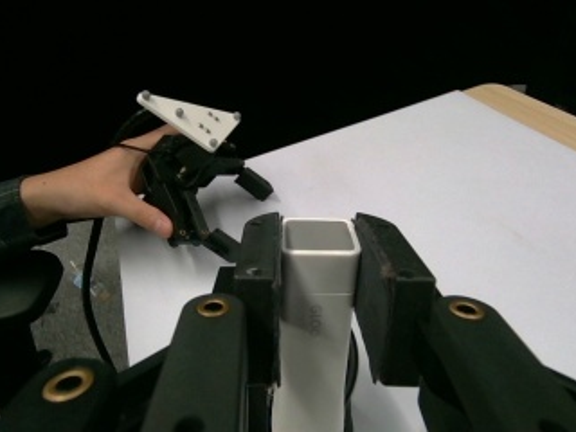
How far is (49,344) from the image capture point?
113.8 cm

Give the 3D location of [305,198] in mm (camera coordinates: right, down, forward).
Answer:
(19, -19, 442)

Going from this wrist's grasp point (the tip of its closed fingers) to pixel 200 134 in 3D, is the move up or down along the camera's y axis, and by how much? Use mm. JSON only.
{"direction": "up", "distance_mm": 74}

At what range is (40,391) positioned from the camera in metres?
0.053

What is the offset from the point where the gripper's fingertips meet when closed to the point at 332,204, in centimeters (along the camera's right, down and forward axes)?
(4.2, -1.9, 31.6)

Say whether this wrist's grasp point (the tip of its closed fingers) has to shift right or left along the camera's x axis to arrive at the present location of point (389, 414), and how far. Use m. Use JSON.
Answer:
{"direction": "right", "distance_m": 0.061}

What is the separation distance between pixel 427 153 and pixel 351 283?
423 mm

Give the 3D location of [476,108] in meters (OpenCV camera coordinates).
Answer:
(0.258, -0.147, 0.541)

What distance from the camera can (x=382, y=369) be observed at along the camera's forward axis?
7.6cm

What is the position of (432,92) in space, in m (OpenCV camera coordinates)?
(0.482, -0.411, 1.311)

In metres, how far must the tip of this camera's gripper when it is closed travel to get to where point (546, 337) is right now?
0.265

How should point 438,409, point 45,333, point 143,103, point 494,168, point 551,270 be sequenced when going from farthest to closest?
point 45,333 > point 494,168 > point 551,270 > point 143,103 > point 438,409

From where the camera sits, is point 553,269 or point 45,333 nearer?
point 553,269

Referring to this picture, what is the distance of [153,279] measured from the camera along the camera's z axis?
1.237 feet

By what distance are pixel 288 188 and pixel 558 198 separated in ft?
0.910

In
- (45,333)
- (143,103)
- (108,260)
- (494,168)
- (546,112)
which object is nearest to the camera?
(143,103)

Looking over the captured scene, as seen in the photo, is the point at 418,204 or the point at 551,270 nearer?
the point at 551,270

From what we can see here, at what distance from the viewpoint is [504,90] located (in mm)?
608

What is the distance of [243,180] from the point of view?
434 mm

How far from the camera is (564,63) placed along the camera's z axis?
1.510 metres

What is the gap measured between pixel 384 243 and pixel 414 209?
34.0 cm

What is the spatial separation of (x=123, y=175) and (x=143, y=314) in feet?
0.417

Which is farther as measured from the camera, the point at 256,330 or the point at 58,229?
the point at 58,229

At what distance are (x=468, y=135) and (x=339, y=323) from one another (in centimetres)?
46.8

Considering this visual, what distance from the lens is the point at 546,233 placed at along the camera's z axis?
362mm

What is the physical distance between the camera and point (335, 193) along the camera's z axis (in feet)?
1.452

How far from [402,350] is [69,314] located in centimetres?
137.7
